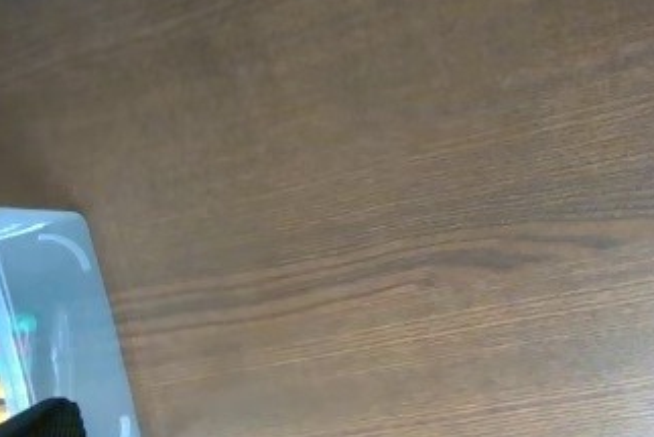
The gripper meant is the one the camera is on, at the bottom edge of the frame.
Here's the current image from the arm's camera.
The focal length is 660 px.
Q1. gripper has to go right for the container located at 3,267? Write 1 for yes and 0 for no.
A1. 0

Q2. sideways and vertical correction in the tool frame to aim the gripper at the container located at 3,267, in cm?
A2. Go 18.8 centimetres left and 9.1 centimetres down.

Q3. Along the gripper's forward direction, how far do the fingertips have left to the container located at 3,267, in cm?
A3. Still 19.4 centimetres.

